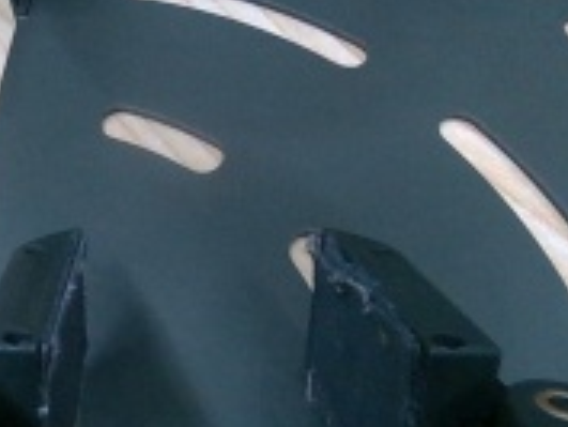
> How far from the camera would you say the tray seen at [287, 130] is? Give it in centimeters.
14.0 cm
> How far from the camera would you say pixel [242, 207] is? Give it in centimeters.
12.9 cm
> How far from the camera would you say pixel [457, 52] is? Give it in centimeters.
15.7 cm
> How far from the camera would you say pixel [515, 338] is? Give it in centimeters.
11.5 cm
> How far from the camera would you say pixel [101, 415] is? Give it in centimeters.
10.3 cm
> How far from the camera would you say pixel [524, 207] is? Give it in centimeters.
13.6 cm
